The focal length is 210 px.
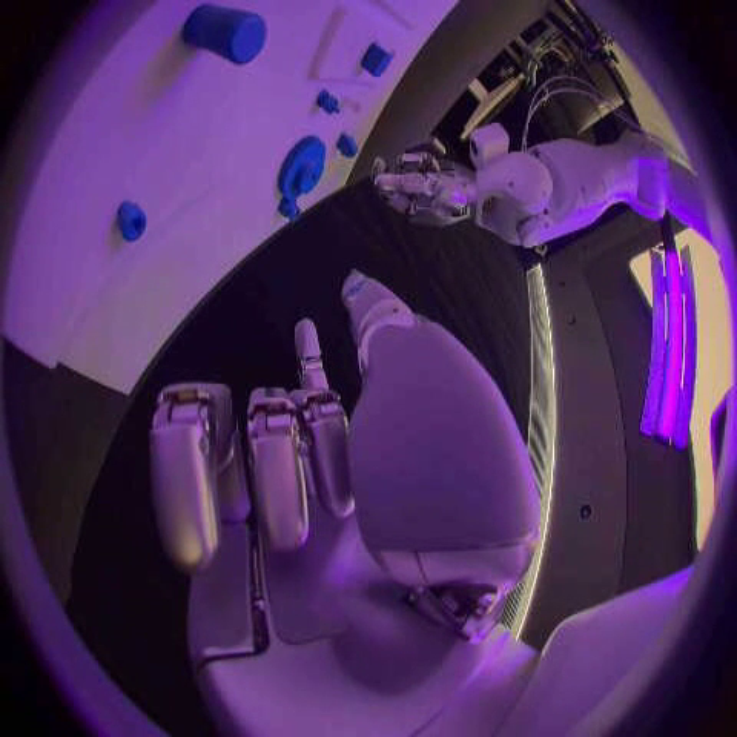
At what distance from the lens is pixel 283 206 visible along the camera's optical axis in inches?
7.64

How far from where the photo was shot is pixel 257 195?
0.15 m

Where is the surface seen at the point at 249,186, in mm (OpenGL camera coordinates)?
(-98, 125, -135)

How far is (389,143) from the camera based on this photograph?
12.52 inches

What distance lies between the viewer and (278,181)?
0.16 meters

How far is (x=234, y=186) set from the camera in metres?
0.12

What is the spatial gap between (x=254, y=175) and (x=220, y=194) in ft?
0.12

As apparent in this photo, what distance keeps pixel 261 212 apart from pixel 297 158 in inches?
2.38

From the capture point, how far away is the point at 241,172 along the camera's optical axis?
0.12 metres

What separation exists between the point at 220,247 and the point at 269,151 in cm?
8.4

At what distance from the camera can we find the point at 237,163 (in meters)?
0.10

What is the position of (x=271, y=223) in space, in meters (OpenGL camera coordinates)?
(-0.111, 0.139, -0.210)

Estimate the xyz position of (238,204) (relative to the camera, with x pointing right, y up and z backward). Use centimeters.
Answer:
(-10.9, 11.4, -13.9)

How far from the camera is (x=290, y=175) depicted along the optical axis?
158 mm

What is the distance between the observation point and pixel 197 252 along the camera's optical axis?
12.9cm
